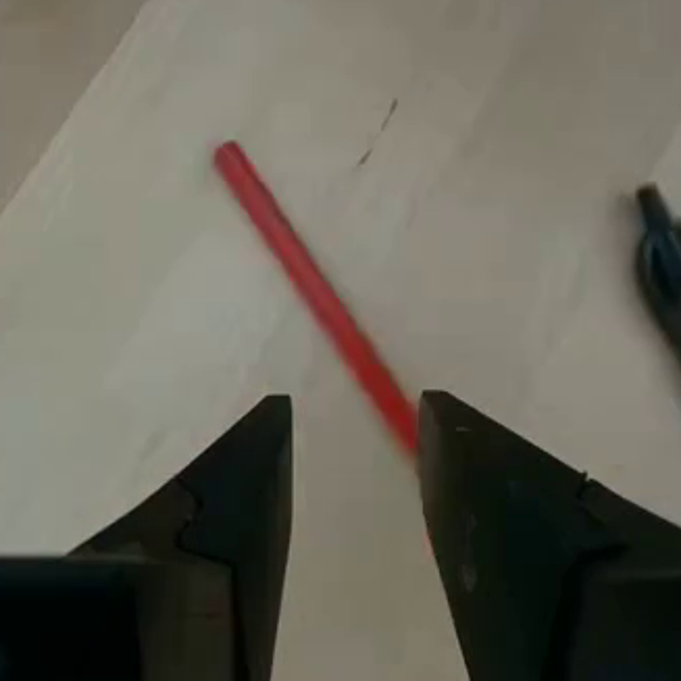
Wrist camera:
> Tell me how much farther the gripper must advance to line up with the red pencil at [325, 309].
I'd say 7 cm.
